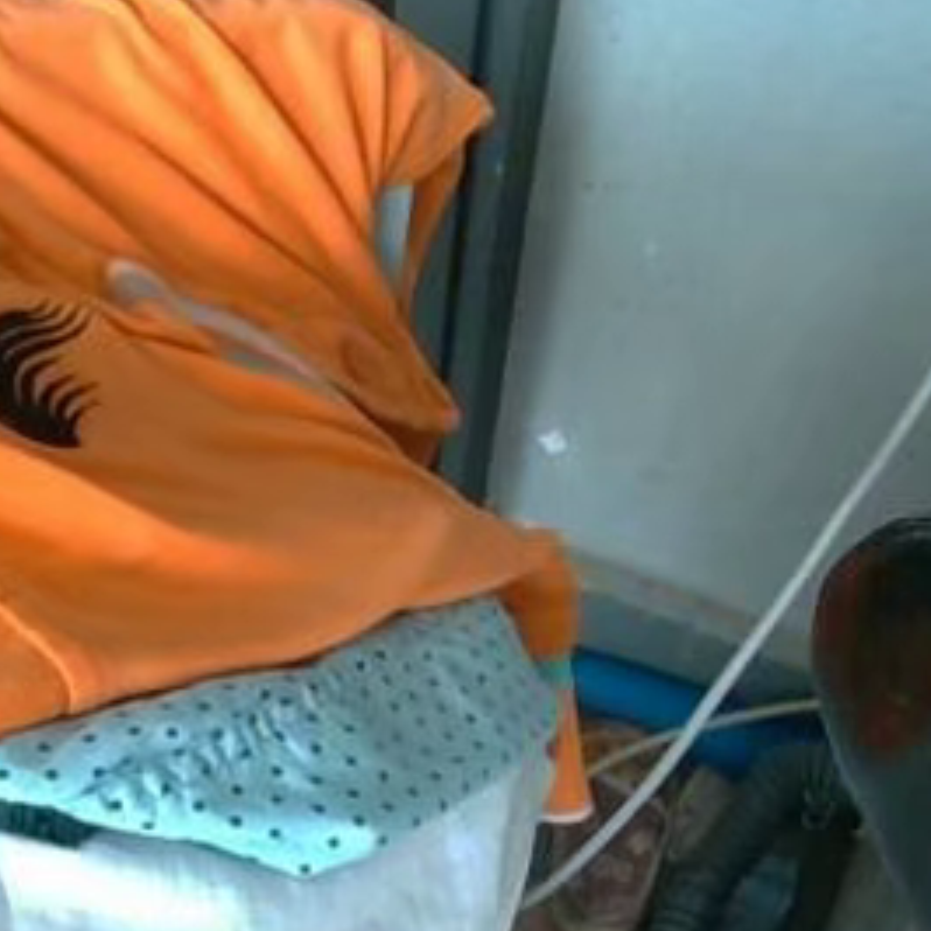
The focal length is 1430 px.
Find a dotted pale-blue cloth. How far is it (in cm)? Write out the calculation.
Position in the image: (264, 750)
Endpoints: (214, 681), (269, 869)
Span in pixels = sqrt((269 - 214)^2 + (869 - 681)^2) = 196 px
Physical span ≈ 3.1 cm
Distance from the camera = focal length * physical span / span in pixels = 1430 * 3.1 / 196 = 22.6 cm
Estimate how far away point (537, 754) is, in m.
0.29
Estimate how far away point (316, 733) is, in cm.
23.3
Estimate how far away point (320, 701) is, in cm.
23.8
